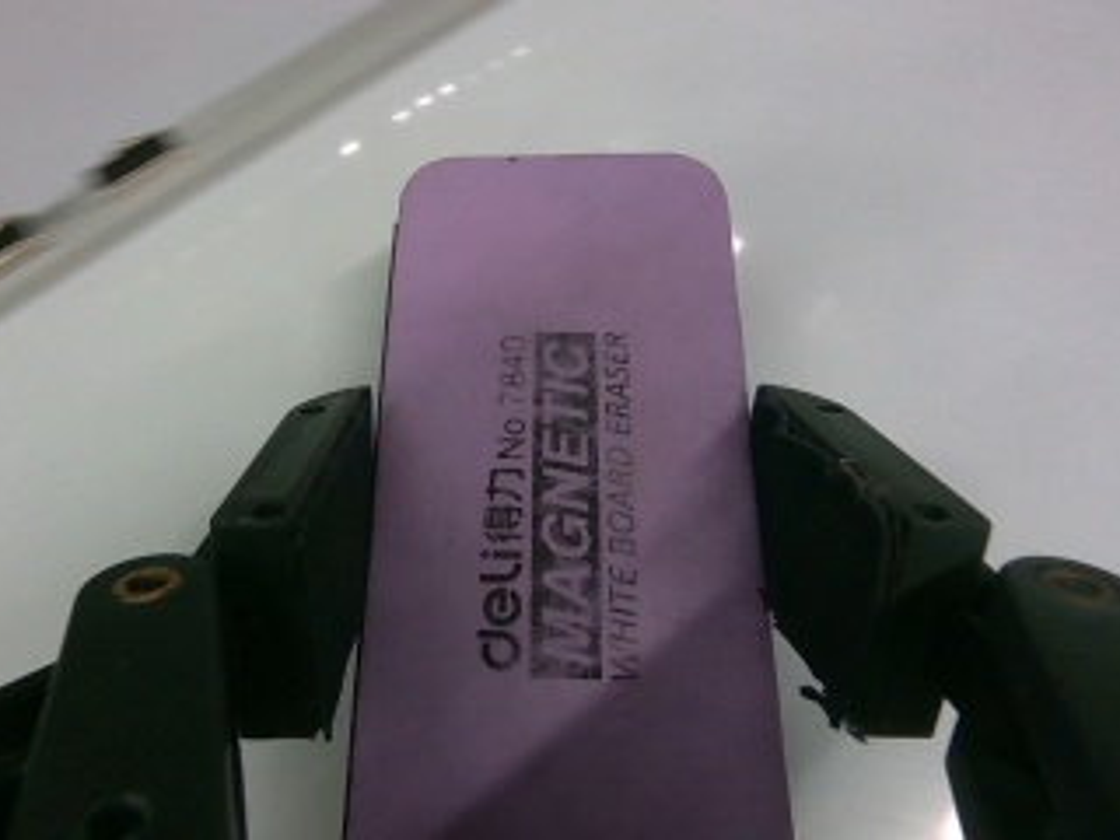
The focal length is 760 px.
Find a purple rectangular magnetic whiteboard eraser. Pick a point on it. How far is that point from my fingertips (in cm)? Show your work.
Where the fingertips would meet: pixel (554, 471), depth: about 11.4 cm
Purple rectangular magnetic whiteboard eraser: pixel (568, 698), depth: about 8.0 cm
Ahead = object depth - fingertip depth = 8.0 - 11.4 = -3.4 cm
Right of the fingertips: about -0.1 cm
Down from the fingertips: about 2.2 cm
Total distance = sqrt(ahead^2 + right^2 + down^2) = sqrt((-3.4)^2 + (-0.1)^2 + 2.2^2) = 4.1 cm
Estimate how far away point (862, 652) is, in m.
0.069
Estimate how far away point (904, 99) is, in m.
0.154
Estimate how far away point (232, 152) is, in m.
0.161
